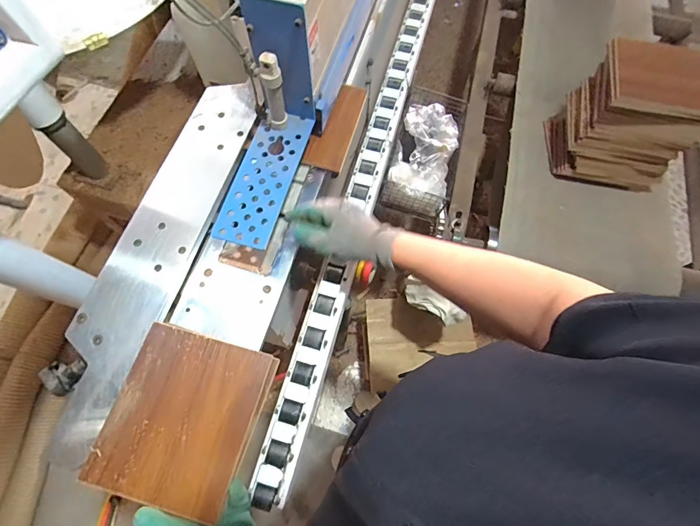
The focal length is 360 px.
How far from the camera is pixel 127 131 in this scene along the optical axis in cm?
99.8

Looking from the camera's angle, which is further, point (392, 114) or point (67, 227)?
point (67, 227)

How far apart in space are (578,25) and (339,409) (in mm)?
1504

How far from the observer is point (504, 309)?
39.8 cm

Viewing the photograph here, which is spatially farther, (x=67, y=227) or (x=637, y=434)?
(x=67, y=227)

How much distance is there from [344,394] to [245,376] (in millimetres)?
1008

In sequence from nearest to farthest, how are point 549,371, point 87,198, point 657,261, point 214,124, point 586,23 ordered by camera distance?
point 549,371, point 214,124, point 657,261, point 87,198, point 586,23

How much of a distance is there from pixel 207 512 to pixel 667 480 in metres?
0.42

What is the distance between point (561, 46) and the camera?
1246 millimetres

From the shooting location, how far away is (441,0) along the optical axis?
1717 millimetres

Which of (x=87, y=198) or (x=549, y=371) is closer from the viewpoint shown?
(x=549, y=371)

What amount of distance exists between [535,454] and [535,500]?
0.076ft

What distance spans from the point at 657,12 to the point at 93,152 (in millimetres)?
1531

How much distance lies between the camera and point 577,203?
83.0 centimetres

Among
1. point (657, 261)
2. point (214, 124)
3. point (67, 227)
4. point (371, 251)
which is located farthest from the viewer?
point (67, 227)

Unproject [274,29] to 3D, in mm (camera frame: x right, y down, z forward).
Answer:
(-89, -273, 425)

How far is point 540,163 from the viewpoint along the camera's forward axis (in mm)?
873

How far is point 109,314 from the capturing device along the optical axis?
0.49 metres

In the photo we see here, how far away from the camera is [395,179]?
675mm

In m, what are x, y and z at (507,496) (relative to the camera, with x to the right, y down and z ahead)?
(0.081, 0.120, 0.189)

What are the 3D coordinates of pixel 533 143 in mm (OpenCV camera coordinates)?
(443, -290, 881)

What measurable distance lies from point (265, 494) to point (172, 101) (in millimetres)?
1016

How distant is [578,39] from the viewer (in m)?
1.15
